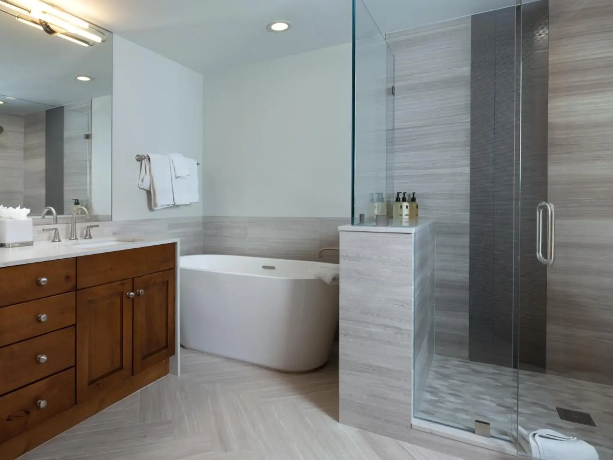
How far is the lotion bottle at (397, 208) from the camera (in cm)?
214.2
